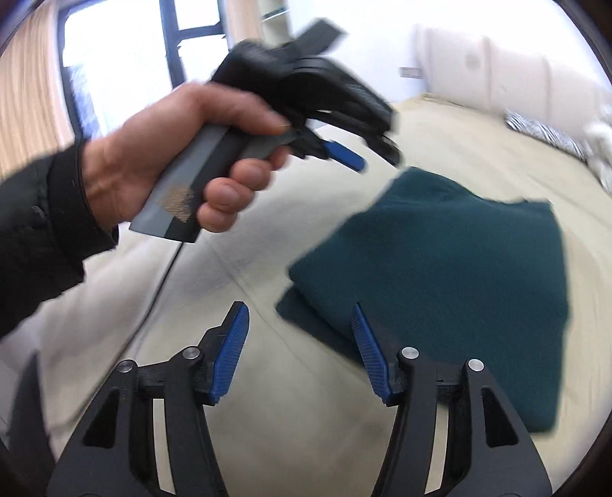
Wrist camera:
What depth would a depth sensor at the camera report for the spot at (142, 272)? Tell me briefly.
I'd say 275 mm.
Tell me the distance from the viewpoint to the spot at (134, 85). Tell me briefly.
Estimated at 1615 mm.
Tell me how far into the scene the spot at (212, 171) sits, measured from the camera. Tell me briefly.
Around 144 mm.
At what distance from the camera does the spot at (317, 388) appear? Tell me briefly.
I'd say 143 mm.
From the camera, how far is the spot at (453, 395)? Tell me briefly.
60 mm, roughly.
